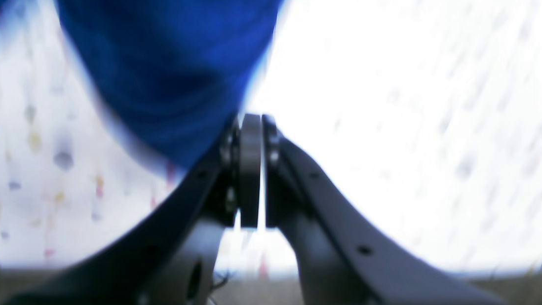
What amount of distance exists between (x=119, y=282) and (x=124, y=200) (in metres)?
0.17

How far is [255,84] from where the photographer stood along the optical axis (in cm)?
18.9

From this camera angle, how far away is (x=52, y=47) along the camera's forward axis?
0.555 feet

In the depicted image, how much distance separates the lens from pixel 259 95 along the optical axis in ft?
0.63

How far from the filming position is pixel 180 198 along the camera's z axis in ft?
0.24

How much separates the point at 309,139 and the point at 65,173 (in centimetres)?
17.7

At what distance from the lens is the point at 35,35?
0.547ft

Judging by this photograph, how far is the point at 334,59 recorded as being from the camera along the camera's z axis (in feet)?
0.64

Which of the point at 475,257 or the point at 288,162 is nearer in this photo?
the point at 288,162

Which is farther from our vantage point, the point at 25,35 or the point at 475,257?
the point at 475,257

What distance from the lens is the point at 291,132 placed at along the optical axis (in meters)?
0.20

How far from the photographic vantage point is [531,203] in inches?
8.99

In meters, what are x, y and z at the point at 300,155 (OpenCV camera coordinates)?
(0.010, 0.001, 0.092)

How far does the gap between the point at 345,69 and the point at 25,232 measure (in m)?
0.26

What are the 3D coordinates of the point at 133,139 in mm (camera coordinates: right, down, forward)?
(-98, -9, 187)

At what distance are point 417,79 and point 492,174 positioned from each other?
0.10 metres

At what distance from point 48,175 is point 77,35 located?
0.325 ft

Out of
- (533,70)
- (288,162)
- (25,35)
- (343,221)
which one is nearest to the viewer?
(343,221)

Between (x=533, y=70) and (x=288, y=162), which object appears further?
(x=533, y=70)

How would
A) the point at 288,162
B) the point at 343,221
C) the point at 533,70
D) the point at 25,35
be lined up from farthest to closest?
the point at 533,70 > the point at 25,35 > the point at 288,162 > the point at 343,221

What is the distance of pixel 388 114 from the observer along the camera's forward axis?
205mm

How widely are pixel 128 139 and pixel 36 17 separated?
0.10 m

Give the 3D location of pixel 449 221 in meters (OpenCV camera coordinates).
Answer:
(0.141, 0.054, 0.221)
